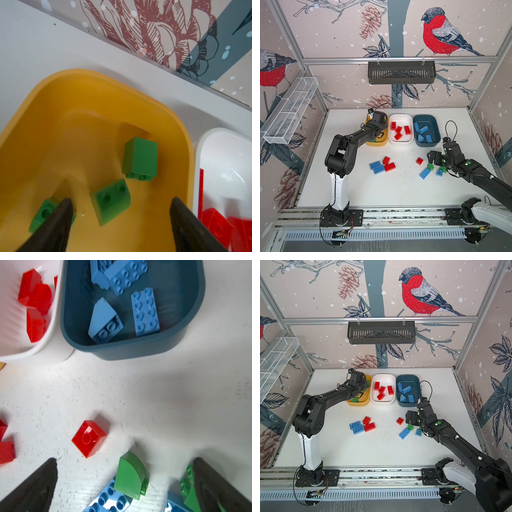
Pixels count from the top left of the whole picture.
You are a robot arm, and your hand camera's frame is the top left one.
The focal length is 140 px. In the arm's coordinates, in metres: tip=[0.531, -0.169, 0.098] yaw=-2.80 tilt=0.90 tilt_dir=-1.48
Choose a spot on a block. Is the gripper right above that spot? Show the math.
Block: at (139, 159)
Where the gripper would land: (104, 199)
Gap right in the picture ≈ 0.037 m
Gap up in the picture ≈ 0.037 m
Picture right, in the arm's axes = (cos(yaw), sin(yaw)) = (cos(-2.80), sin(-2.80)) = (-0.942, -0.335)
Picture up, in the arm's axes = (-sin(yaw), cos(yaw)) = (0.335, -0.942)
Move = gap right · picture right + gap up · picture up = 0.037 · (-0.942, -0.335) + 0.037 · (0.335, -0.942) = (-0.022, -0.047) m
Target = tip + move = (0.531, -0.169) + (-0.022, -0.047) = (0.509, -0.216) m
Length of the move = √((-0.022)² + (-0.047)²) = 0.052 m
Lined up (within 0.02 m)? 0.052 ≥ 0.02, so no
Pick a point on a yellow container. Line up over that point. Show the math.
Yellow container: at (59, 87)
Where the gripper would land: (104, 199)
Gap right in the picture ≈ -0.054 m
Gap up in the picture ≈ 0.097 m
Picture right, in the arm's axes = (cos(yaw), sin(yaw)) = (cos(-2.80), sin(-2.80)) = (-0.942, -0.335)
Picture up, in the arm's axes = (-sin(yaw), cos(yaw)) = (0.335, -0.942)
Move = gap right · picture right + gap up · picture up = -0.054 · (-0.942, -0.335) + 0.097 · (0.335, -0.942) = (0.083, -0.073) m
Target = tip + move = (0.531, -0.169) + (0.083, -0.073) = (0.614, -0.242) m
Length of the move = √(0.083² + (-0.073)²) = 0.111 m
Lined up already (within 0.02 m)? 0.111 ≥ 0.02, so no
